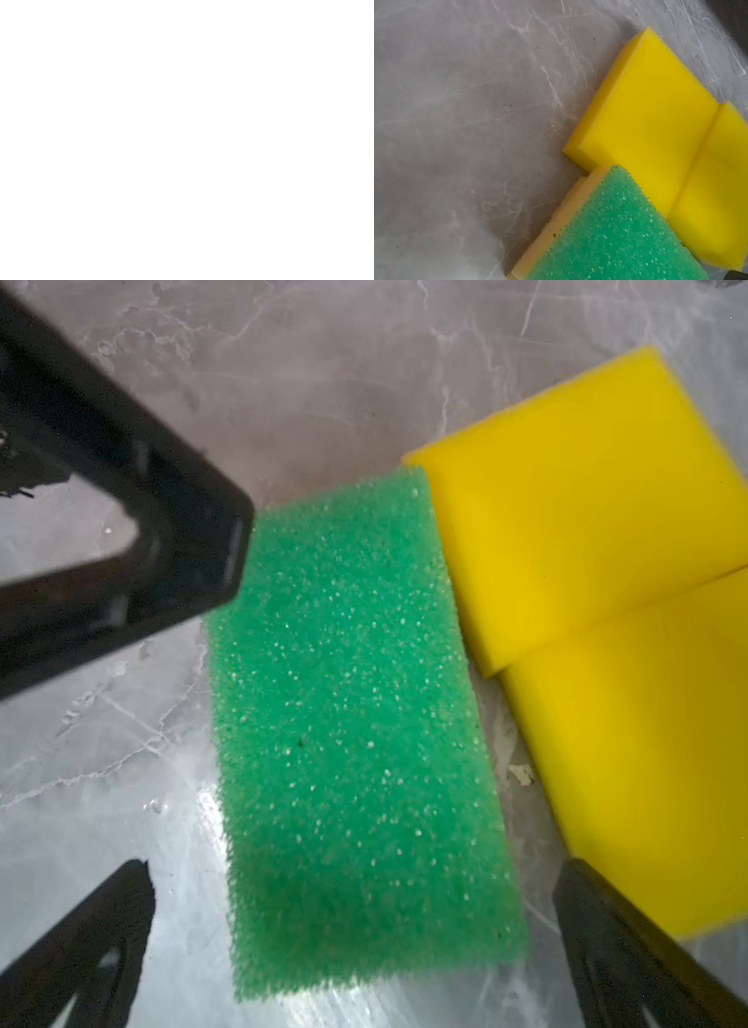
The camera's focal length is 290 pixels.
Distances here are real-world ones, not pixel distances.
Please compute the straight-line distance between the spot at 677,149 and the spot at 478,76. 12.3 cm
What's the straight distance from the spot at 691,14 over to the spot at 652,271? 18.5 cm
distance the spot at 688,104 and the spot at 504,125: 11.5 cm
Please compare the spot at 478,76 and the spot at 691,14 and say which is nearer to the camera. the spot at 478,76
